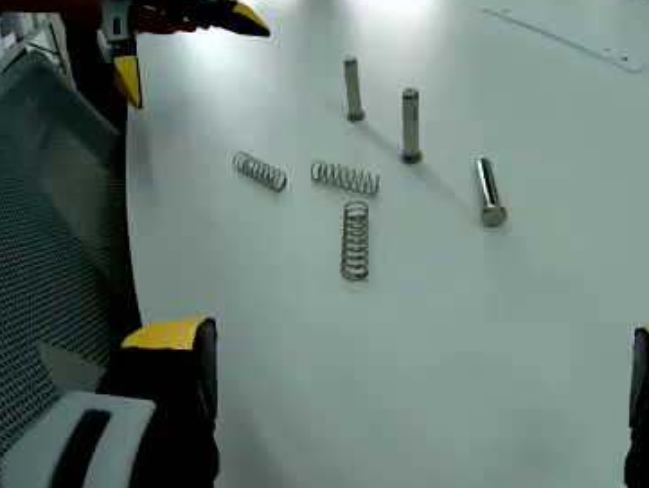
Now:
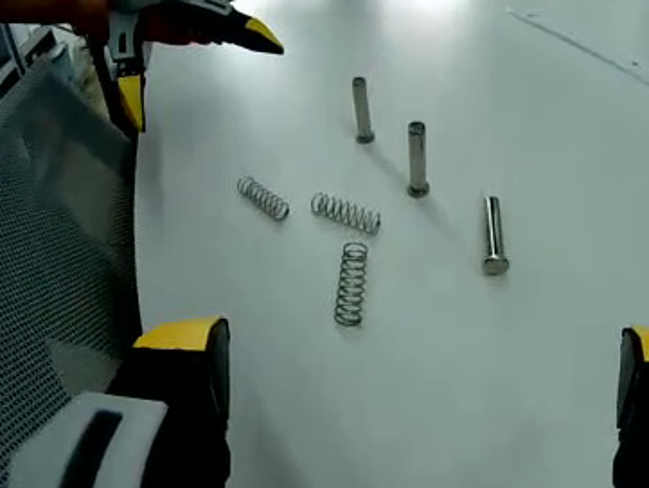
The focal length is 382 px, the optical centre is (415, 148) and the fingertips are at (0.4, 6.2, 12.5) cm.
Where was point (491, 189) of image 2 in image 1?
[481, 152]
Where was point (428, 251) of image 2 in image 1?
[426, 209]
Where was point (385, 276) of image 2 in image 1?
[386, 233]
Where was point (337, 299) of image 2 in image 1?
[341, 255]
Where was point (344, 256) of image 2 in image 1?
[345, 216]
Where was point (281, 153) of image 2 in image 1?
[275, 132]
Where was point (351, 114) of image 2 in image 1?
[341, 95]
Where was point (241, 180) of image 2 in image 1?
[237, 156]
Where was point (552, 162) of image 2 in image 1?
[537, 132]
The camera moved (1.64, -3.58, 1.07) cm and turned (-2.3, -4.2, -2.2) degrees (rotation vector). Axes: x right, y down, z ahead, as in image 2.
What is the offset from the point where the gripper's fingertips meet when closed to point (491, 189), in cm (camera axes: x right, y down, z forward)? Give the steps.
In image 1: (481, 152)
Lens distortion: small
Without the rotation = (481, 152) rotated by (2.3, 4.2, 2.2) degrees = (510, 140)
Disparity in y = 140 − 189 = -49 px
Pixels from centre = 140 − 148 = -8 px
Depth = (focal length × move down − pixels from centre × move ahead) / disparity = (382 × (-3.58) − (-8) × 1.07) / (-49) = (-1367.56 − (-8.56)) / (-49) = -1359 / (-49) = 27.7 cm
Right of the camera = (x − centre x) × depth / focal length = (491 − 415) × 27.7 / 382 = 5.5 cm
Down from the camera = (y − centre y) × depth / focal length = (189 − 148) × 27.7 / 382 = 3.0 cm
From the fingertips = (right, down, depth) − fingertips = (5.5, 3.0, 27.7) − (0.4, 6.2, 12.5) = (5.1, -3.2, 15.2) cm
Between the fingers? no
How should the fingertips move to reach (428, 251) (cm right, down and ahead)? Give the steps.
In image 1: (426, 209)
Lens distortion: small
Without the rotation = (426, 209) rotated by (2.3, 4.2, 2.2) degrees = (452, 195)
Disparity in y = 195 − 251 = -56 px
Pixels from centre = 195 − 148 = 47 px
Depth = (focal length × move down − pixels from centre × move ahead) / disparity = (382 × (-3.58) − 47 × 1.07) / (-56) = (-1367.56 − 50.29) / (-56) = -1417.85 / (-56) = 25.3 cm
Right of the camera ≈ 0.9 cm
Down from the camera ≈ 7.0 cm
From the fingertips = (right, down, depth) − fingertips = (0.9, 7.0, 25.3) − (0.4, 6.2, 12.5) = (0.5, 0.8, 12.8) cm
Between the fingers? no
